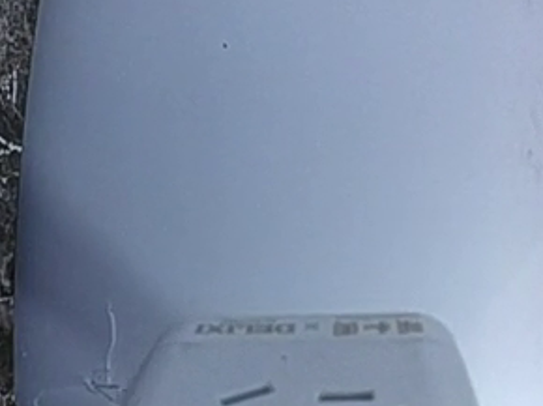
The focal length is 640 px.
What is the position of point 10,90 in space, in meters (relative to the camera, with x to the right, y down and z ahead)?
(-0.299, -0.130, 0.688)

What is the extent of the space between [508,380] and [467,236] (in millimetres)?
187

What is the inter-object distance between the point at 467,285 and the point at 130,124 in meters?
0.46

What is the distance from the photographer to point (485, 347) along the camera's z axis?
738 millimetres

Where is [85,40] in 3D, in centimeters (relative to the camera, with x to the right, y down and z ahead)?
(-24.6, -21.5, 80.7)

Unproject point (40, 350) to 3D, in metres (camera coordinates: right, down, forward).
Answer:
(-0.302, 0.188, 0.784)

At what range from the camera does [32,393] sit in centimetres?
78.3

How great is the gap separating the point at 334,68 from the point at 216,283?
300 millimetres

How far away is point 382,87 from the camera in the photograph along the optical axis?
0.77 metres

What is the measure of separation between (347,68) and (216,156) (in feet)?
0.63

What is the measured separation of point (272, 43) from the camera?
78.7cm

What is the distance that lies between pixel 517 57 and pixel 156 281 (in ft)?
1.75

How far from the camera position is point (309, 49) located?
0.78 m

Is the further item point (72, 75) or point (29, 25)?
point (72, 75)

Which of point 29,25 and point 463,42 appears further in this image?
point 463,42

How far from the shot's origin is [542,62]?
29.77 inches

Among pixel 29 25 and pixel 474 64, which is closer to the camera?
pixel 29 25

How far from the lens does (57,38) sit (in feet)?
2.66

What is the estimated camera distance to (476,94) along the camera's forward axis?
2.495 feet

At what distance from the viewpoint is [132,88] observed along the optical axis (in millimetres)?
797

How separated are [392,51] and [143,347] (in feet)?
1.57
